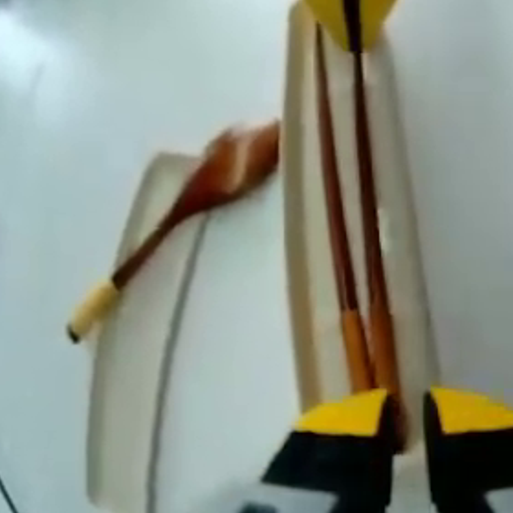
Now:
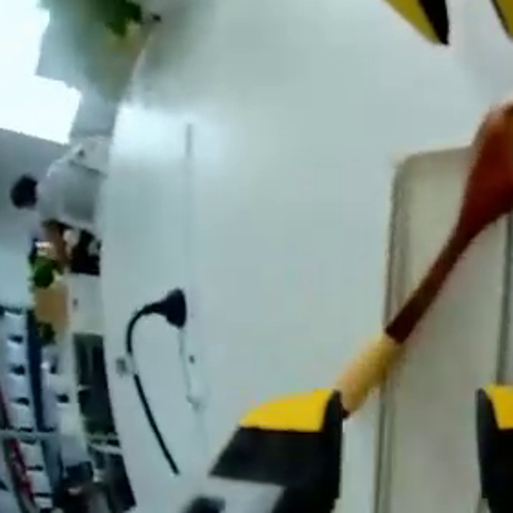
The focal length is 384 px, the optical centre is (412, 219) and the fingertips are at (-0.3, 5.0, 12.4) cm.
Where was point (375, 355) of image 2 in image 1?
[100, 294]
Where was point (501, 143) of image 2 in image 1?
[219, 160]
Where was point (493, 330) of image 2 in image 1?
[174, 295]
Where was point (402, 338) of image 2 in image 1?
[120, 286]
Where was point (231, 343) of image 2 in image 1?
[16, 269]
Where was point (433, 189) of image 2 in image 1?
[169, 182]
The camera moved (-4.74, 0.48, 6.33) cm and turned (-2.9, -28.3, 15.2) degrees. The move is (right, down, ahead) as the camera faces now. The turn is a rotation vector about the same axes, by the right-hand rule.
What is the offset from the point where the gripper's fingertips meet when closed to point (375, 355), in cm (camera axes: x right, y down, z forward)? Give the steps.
In image 1: (100, 294)
Lens distortion: too large to triangulate
Depth by eye ~ 16.0 cm
Right of the camera ~ -1.6 cm
Down from the camera ~ 5.9 cm
From the fingertips = (right, down, depth) - fingertips = (-1.6, 5.9, 16.0) - (-0.3, 5.0, 12.4) = (-1.3, 0.9, 3.6) cm
Between the fingers? no
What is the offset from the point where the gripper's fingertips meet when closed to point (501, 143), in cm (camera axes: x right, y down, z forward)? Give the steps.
In image 1: (219, 160)
Lens distortion: too large to triangulate
Depth by eye ~ 14.2 cm
Right of the camera = (x - centre x) * depth / focal length = (501 - 412) * 14.2 / 384 = 3.3 cm
Down from the camera = (y - centre y) * depth / focal length = (143 - 219) * 14.2 / 384 = -2.8 cm
From the fingertips = (right, down, depth) - fingertips = (3.3, -2.8, 14.2) - (-0.3, 5.0, 12.4) = (3.6, -7.8, 1.8) cm
Between the fingers? no
